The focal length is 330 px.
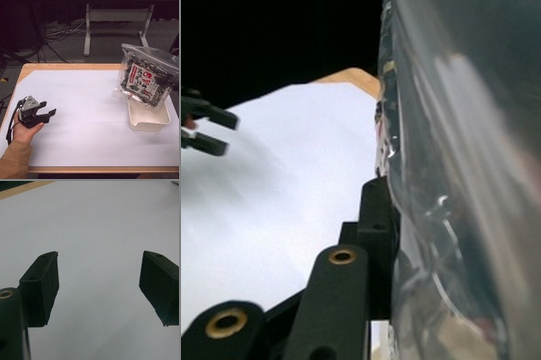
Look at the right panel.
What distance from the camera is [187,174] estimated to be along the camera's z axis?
1.733 feet

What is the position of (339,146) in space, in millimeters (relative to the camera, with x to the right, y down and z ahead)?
(-36, -59, 572)

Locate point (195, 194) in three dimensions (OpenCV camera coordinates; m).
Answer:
(-0.243, 0.021, 0.499)

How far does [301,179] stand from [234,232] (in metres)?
0.12

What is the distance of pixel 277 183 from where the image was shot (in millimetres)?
509

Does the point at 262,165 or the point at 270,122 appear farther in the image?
the point at 270,122

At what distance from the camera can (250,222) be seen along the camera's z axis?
45.9 cm

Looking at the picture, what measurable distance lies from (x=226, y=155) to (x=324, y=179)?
0.17 metres

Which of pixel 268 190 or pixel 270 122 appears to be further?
pixel 270 122

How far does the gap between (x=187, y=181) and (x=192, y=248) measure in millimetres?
128

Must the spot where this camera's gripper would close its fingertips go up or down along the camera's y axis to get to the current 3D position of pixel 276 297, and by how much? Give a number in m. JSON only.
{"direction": "down", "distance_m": 0.130}

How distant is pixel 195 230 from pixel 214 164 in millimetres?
129

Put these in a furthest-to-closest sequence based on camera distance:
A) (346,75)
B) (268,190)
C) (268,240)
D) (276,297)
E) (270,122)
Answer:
(346,75)
(270,122)
(268,190)
(268,240)
(276,297)

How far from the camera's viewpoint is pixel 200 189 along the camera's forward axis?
1.657ft

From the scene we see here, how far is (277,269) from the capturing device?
409mm

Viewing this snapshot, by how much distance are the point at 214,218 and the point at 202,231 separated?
24 millimetres

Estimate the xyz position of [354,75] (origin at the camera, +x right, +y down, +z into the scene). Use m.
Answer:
(-0.014, -0.239, 0.752)

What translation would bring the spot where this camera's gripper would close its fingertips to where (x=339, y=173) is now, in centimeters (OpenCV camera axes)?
(-5.1, -1.7, 41.5)

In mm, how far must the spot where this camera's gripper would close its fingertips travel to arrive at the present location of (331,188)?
396

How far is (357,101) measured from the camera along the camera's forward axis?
67.3 centimetres

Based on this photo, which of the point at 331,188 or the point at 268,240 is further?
the point at 331,188

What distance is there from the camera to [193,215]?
1.550ft

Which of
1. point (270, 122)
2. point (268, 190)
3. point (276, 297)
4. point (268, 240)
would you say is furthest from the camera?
point (270, 122)

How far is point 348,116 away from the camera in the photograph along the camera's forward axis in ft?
2.08

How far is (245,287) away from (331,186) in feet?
0.60

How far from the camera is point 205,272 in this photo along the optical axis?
0.41 metres
